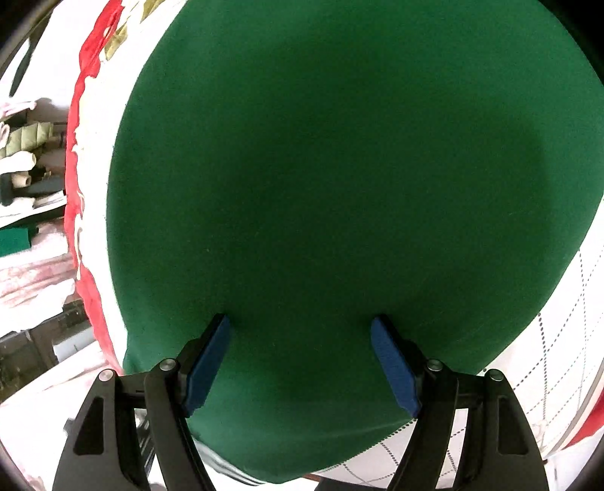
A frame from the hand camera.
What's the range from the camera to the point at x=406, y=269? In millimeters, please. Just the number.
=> 117
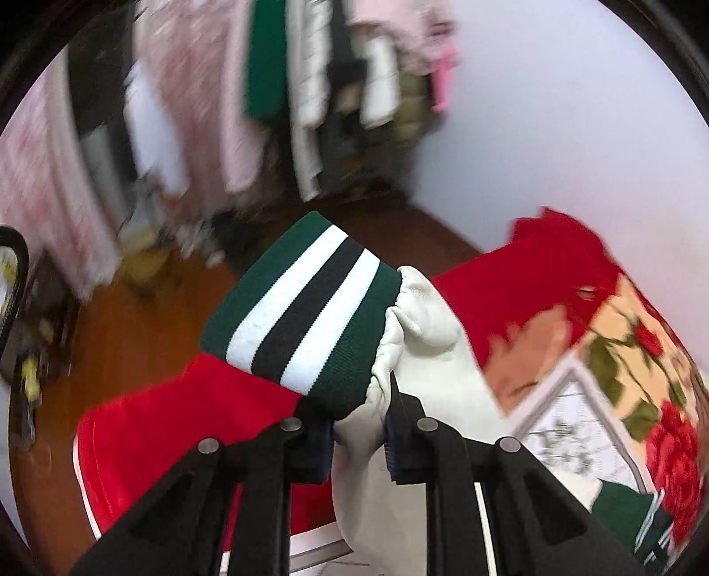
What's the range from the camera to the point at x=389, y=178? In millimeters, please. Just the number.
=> 1531
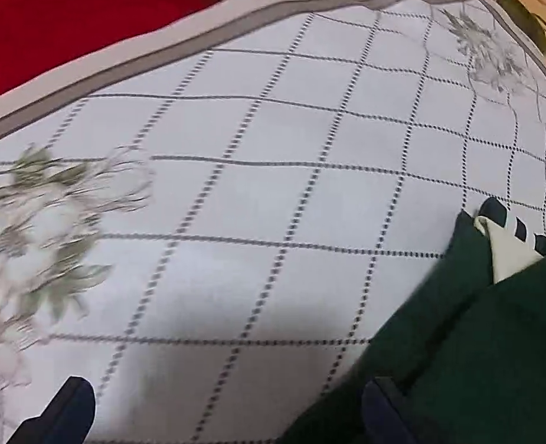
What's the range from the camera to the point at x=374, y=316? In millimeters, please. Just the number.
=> 205
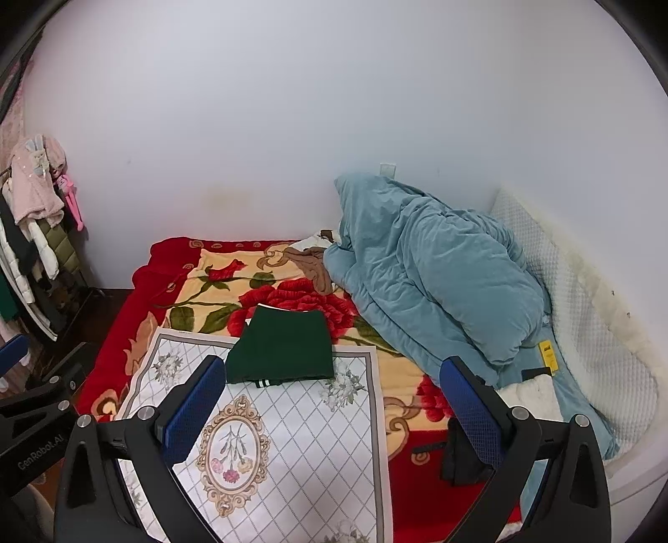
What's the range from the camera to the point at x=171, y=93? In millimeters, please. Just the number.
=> 808
